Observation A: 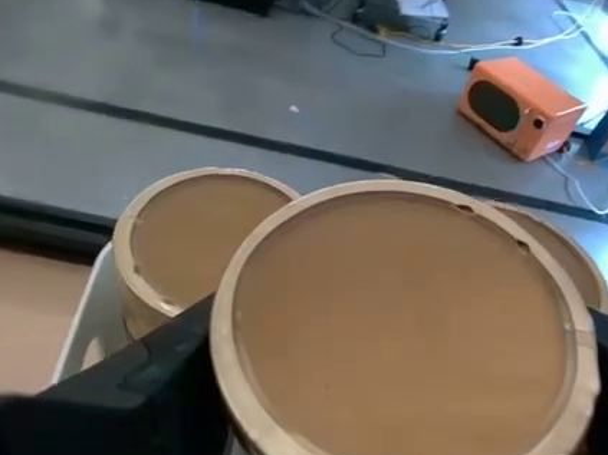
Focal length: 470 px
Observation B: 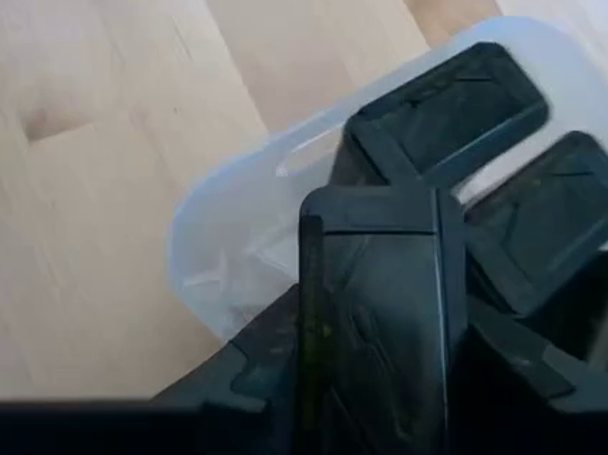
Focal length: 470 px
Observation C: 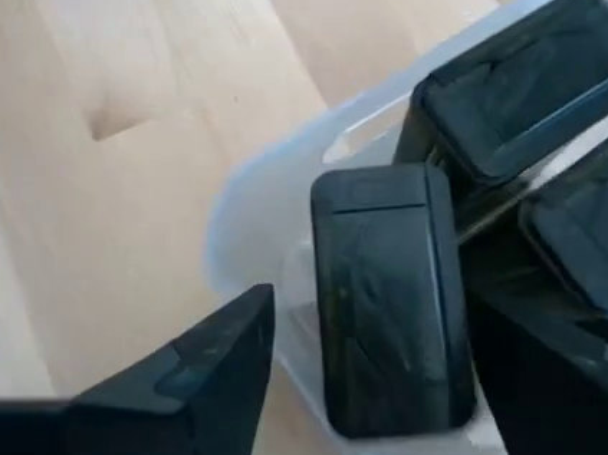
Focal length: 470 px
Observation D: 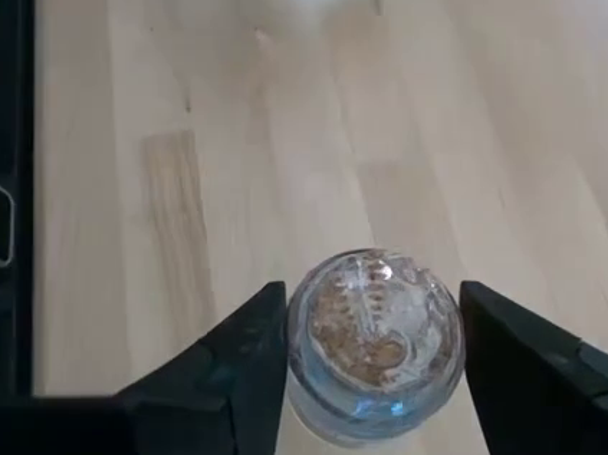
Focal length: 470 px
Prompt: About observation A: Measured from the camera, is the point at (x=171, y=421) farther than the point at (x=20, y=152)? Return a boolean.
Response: false

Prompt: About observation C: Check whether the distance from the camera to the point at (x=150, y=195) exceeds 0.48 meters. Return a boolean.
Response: false

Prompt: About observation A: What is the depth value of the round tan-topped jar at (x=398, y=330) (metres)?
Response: 0.080 meters

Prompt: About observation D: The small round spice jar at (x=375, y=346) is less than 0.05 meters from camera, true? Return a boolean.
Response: false

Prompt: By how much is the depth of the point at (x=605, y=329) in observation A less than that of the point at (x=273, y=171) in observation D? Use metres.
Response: 0.205 meters

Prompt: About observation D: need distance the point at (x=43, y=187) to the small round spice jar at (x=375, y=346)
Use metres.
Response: 0.256 meters

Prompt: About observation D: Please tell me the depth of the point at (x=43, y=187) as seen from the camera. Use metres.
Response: 0.278 meters

